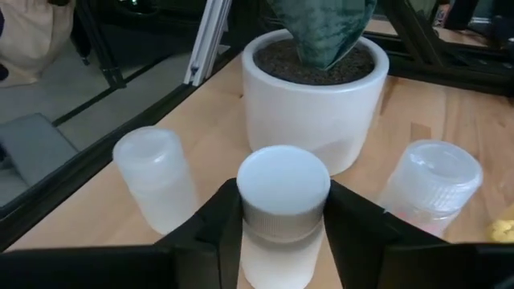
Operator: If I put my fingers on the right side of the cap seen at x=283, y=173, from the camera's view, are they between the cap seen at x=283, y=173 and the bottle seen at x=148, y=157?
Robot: no
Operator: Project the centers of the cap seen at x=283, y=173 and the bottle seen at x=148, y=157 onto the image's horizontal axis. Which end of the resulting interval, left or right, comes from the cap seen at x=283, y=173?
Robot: right
